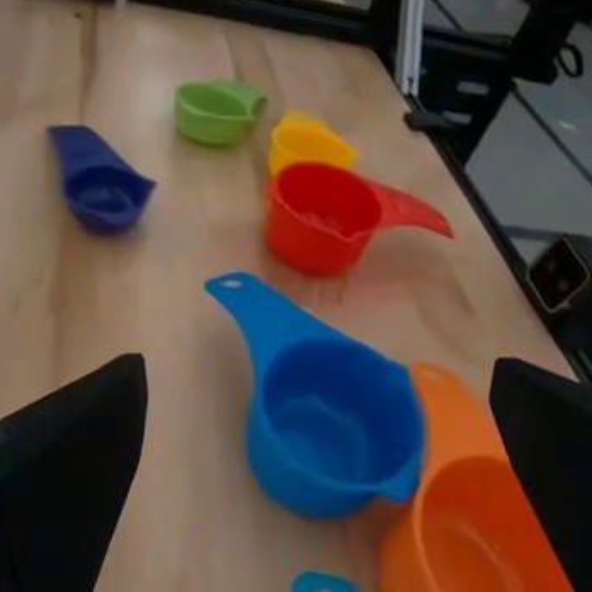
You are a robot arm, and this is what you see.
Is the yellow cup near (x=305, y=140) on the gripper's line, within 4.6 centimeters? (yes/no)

Yes

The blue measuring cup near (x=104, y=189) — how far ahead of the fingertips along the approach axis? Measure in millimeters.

About 261 millimeters, forward only.

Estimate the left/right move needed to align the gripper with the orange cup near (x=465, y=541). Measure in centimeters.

Probably 7.9 centimeters to the right.

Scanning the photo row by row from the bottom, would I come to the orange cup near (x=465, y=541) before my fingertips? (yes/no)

Yes.

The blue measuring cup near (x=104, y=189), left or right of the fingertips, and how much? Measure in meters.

It's 0.126 meters to the left.

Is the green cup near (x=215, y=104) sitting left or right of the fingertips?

Pretty sure it's left.

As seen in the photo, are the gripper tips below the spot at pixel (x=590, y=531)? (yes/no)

No.

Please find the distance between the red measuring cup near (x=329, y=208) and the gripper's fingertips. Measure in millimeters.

My estimate: 295 millimeters.

